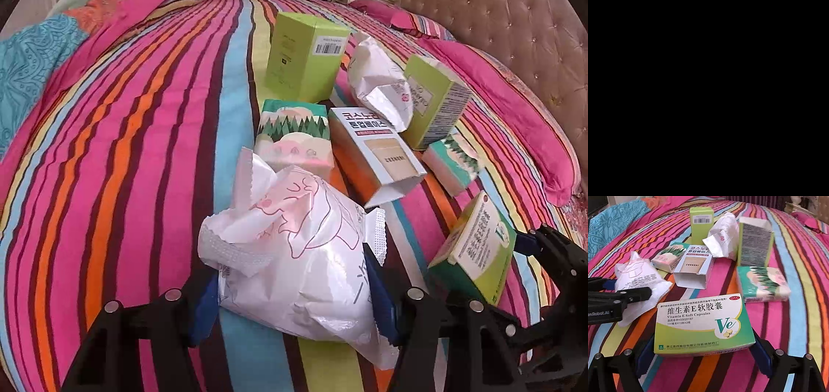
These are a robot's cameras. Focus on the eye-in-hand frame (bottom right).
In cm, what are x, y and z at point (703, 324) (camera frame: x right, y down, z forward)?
(-0.4, 2.6, 9.6)

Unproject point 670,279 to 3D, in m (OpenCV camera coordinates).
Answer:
(-0.062, -0.023, 0.187)

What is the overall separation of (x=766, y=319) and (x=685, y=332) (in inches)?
4.00

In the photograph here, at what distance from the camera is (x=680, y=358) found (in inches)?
4.30

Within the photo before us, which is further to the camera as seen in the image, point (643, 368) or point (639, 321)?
point (639, 321)

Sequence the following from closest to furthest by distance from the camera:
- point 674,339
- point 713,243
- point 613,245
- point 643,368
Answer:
point 643,368 → point 674,339 → point 713,243 → point 613,245

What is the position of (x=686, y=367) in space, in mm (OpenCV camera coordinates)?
(-23, 76, 103)

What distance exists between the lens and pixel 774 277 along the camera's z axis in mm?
144

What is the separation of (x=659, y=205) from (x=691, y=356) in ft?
2.414

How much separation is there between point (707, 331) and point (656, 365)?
75mm

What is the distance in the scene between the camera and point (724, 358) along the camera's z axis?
0.108m

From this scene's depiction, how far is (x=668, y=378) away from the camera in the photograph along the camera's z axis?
9.4cm

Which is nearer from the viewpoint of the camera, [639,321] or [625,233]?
[639,321]

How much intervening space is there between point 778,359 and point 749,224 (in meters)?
0.150

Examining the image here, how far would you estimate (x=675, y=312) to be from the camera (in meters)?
0.105

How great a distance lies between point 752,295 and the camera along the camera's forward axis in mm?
135

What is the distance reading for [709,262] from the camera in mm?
163

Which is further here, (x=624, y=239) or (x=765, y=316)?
(x=624, y=239)

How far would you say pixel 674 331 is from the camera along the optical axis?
93 mm

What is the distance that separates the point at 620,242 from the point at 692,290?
18.27 inches

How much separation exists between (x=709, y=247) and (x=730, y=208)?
2.065 feet

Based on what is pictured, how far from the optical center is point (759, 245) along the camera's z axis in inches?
5.58

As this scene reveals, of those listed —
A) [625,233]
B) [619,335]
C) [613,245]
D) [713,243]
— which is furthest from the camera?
[625,233]
